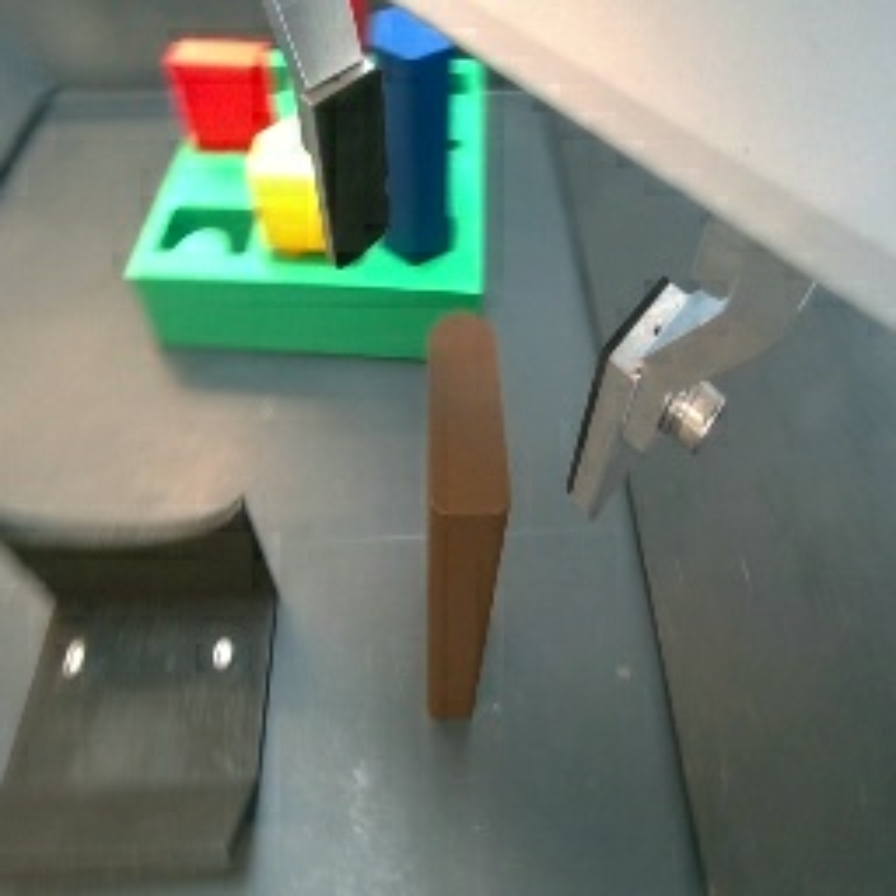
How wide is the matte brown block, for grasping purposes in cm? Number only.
2.2

